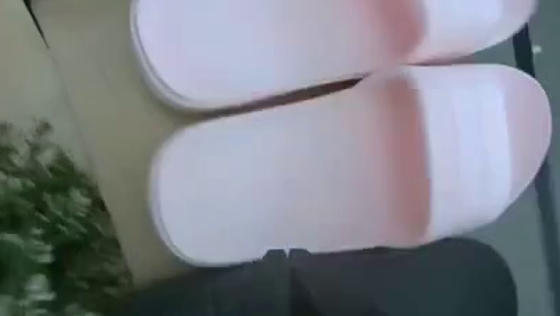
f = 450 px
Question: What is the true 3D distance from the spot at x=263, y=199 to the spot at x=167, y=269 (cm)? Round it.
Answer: The distance is about 6 cm.

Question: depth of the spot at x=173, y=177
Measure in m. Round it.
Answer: The spot at x=173, y=177 sits about 0.21 m away.

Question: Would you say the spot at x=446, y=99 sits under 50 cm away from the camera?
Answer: yes

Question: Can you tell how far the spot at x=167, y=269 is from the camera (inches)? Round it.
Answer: It's roughly 9 in from the lens.

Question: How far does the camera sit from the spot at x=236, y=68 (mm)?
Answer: Looks like 229 mm.

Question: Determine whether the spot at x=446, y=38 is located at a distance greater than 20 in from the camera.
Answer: no

